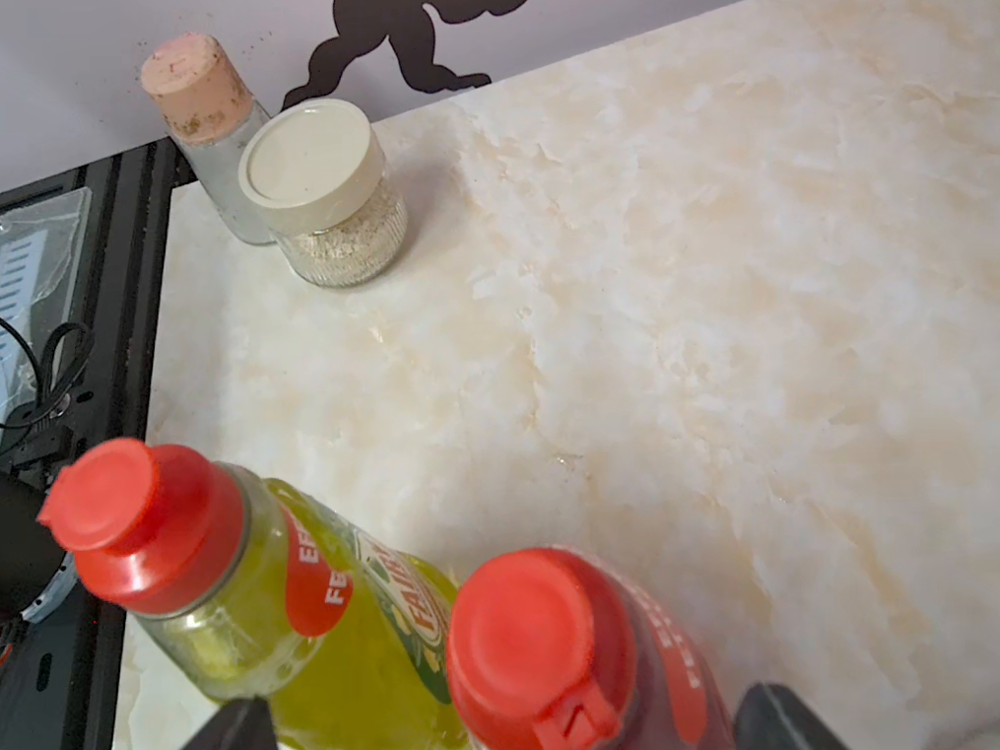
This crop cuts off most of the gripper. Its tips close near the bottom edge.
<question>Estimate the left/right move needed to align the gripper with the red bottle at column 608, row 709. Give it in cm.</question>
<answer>Right by 1.3 cm</answer>
